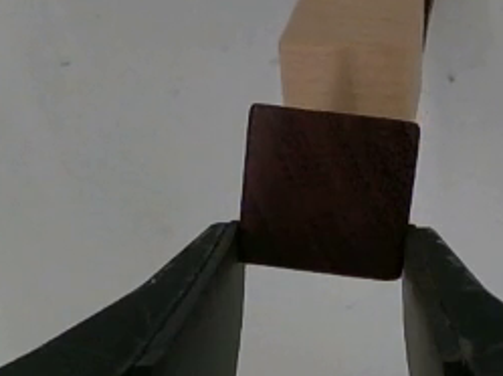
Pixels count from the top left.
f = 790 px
> Judging by the image, how wide do you think the dark brown block @ (330, 178) is, in mm? No need to be exact.
29
> What's the depth to the dark brown block @ (330, 178), in mm? No need to be exact.
140
